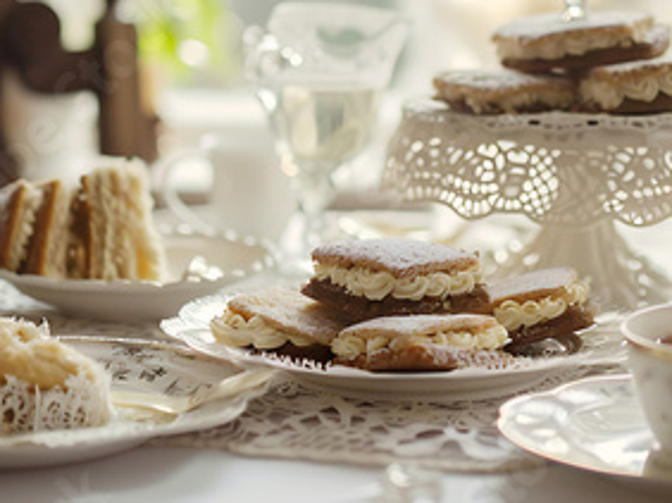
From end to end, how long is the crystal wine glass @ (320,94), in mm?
133 millimetres
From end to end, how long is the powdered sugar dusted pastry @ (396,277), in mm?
67 millimetres
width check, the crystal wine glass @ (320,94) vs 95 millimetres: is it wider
nope
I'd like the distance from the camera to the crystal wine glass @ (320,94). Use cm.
119.3 centimetres
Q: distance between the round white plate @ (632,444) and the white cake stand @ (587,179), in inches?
8.9 inches
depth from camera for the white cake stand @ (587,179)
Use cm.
104.9 centimetres
